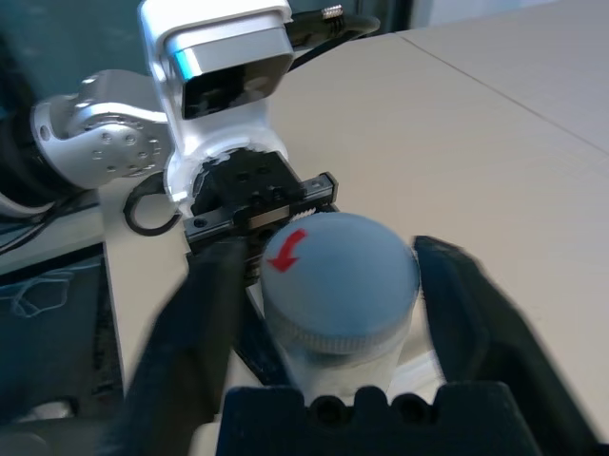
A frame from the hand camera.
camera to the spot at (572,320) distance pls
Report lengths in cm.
32.3

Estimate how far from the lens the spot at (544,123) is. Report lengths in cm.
55.2

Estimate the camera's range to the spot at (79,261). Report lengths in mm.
1291

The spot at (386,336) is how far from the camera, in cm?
11.1

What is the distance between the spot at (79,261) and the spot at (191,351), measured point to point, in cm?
142.5

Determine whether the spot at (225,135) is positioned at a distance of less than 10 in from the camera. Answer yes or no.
yes

